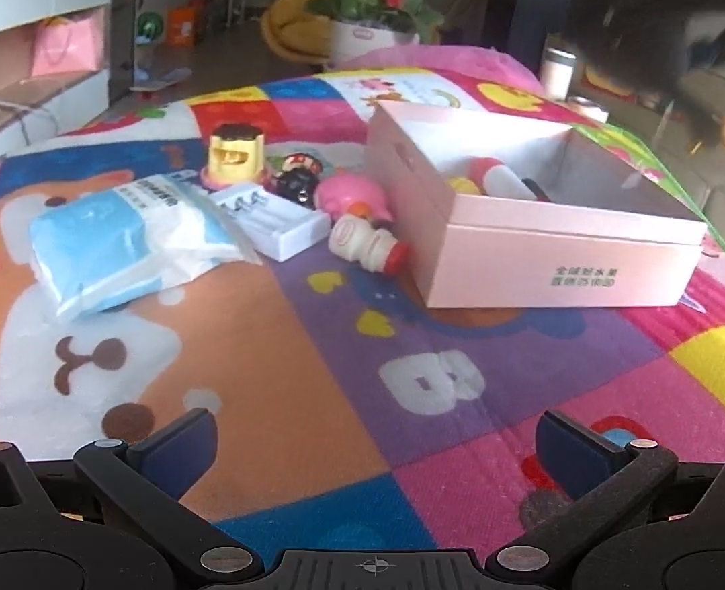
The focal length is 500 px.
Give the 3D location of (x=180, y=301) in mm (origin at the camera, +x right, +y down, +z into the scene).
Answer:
(-92, 3, 244)

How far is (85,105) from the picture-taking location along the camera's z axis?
1.778 metres

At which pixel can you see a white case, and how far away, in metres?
[272, 221], 0.298 metres

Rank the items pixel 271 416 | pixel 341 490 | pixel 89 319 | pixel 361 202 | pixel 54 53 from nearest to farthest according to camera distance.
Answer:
pixel 341 490
pixel 271 416
pixel 89 319
pixel 361 202
pixel 54 53

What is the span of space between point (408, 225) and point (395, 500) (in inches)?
6.50

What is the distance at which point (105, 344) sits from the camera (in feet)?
0.691

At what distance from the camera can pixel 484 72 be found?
81.0cm

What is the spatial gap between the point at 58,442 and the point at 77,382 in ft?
0.108

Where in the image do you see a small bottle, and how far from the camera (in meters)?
(369, 245), 0.277 meters

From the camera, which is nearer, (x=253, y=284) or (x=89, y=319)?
(x=89, y=319)

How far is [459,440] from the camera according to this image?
7.70 inches

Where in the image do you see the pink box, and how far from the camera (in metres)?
(547, 245), 0.258 metres

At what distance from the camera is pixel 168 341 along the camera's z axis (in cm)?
22.0

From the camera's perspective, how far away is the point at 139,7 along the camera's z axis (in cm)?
226.6

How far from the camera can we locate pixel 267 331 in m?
0.236

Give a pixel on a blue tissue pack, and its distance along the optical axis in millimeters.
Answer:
(117, 245), 214 millimeters

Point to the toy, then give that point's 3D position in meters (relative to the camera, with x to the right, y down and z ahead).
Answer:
(352, 196), at (-0.006, -0.060, 0.305)

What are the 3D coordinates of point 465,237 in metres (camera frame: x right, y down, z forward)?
(0.050, -0.028, 0.241)

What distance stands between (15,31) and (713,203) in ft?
8.103

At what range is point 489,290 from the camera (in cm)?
26.5

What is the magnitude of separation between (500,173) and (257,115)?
267 mm

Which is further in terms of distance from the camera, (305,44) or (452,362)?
(305,44)

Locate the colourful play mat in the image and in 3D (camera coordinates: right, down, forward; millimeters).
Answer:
(306,373), at (-25, 34, 217)
